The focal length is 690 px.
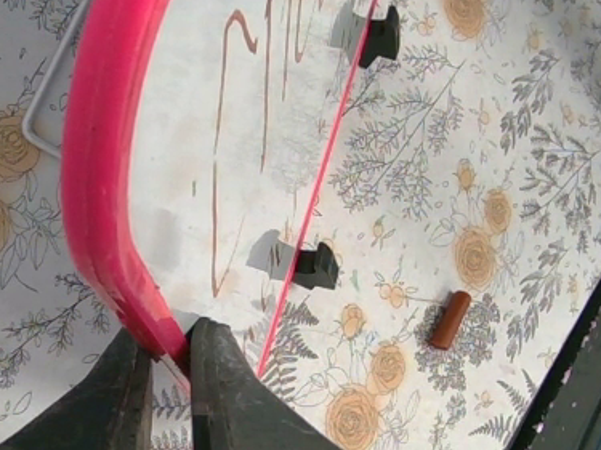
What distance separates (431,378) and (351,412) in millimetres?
68

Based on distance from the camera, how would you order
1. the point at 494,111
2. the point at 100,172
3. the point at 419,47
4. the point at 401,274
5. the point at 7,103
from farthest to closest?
the point at 494,111
the point at 419,47
the point at 401,274
the point at 7,103
the point at 100,172

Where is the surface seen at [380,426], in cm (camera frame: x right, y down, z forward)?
(4.5, 11.7, 40.7)

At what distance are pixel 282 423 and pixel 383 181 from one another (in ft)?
1.150

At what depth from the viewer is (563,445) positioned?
1.690ft

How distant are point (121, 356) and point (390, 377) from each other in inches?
12.76

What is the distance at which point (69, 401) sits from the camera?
0.295 feet

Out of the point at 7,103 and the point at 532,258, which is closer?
the point at 7,103

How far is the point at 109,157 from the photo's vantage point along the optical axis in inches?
2.73

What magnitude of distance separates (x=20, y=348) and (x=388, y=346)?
22.1 centimetres

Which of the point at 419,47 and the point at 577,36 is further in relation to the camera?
the point at 577,36

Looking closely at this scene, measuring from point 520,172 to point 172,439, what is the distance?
12.65 inches

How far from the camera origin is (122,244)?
0.077 m

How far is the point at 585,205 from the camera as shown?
1.855ft

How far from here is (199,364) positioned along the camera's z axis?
10.9 centimetres

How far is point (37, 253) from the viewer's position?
0.947ft

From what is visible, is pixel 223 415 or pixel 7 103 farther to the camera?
pixel 7 103

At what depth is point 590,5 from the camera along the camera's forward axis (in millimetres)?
598

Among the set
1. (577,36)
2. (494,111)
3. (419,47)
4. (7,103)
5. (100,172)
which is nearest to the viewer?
(100,172)

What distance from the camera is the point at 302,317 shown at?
1.244 feet

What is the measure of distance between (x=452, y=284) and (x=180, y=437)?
21.5 centimetres

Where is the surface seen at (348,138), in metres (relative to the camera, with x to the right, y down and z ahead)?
(0.026, -0.050, 0.416)

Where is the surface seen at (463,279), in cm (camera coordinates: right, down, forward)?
(10.3, 3.6, 46.6)
